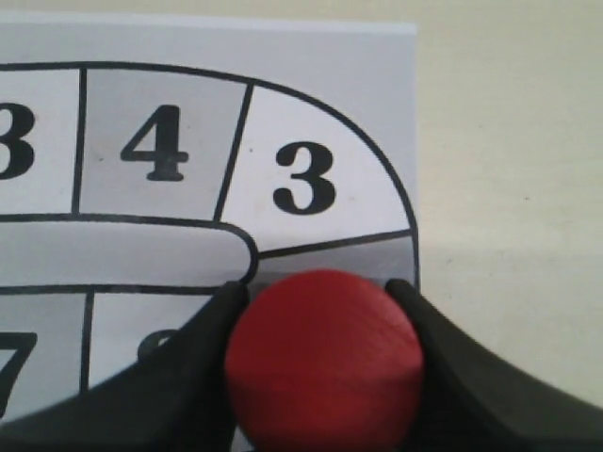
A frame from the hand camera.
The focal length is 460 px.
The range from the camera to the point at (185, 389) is 2.6 inches.
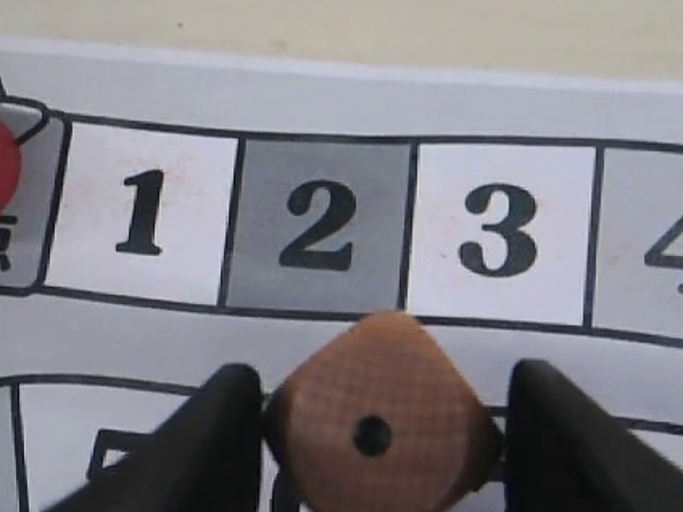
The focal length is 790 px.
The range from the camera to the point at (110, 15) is 8.6 inches.
